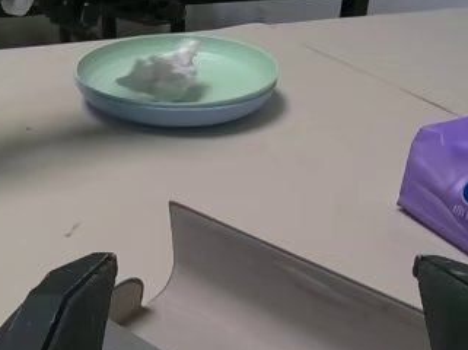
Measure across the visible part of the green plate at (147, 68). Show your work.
Physical span ≈ 18.8 cm
Opposite edges: (78, 64), (276, 77)
Span in pixels = √((276 − 78)² + (77 − 64)²) = 198 px
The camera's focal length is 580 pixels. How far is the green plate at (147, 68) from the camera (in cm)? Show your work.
Depth = focal length × physical span / span in pixels = 580 × 18.8 / 198 = 55.1 cm
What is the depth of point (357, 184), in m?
0.43
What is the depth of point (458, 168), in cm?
34.9
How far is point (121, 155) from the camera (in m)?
0.45
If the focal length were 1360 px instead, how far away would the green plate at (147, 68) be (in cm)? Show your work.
Depth = focal length × physical span / span in pixels = 1360 × 18.8 / 198 = 129.1 cm
